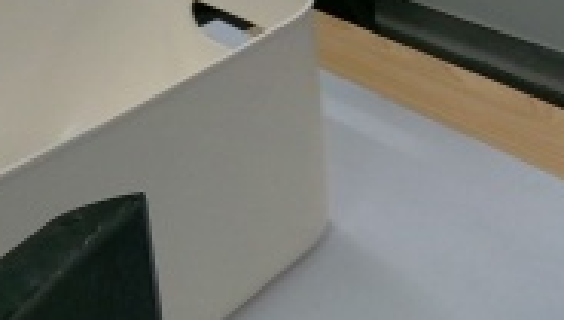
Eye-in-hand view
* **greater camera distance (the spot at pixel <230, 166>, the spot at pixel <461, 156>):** the spot at pixel <461, 156>
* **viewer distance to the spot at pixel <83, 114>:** 44.0 cm
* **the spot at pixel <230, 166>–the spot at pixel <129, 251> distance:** 20.8 cm
